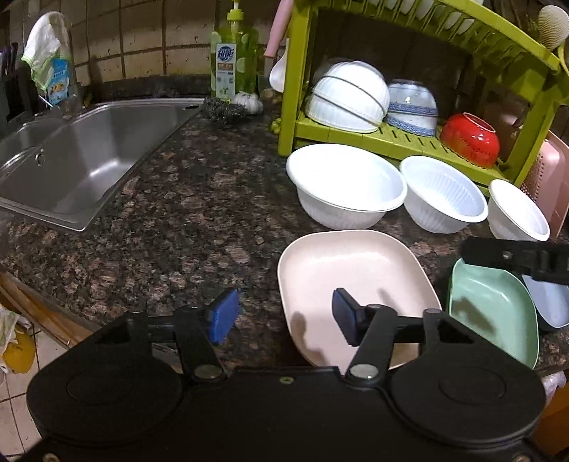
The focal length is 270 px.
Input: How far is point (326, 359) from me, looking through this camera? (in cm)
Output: 18.0 centimeters.
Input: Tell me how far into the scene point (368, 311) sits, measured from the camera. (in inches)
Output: 3.9 inches.
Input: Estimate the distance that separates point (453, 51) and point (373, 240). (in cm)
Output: 55.0 centimeters.
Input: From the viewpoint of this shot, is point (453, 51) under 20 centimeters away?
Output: No.
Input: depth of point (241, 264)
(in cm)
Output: 23.8 centimeters.
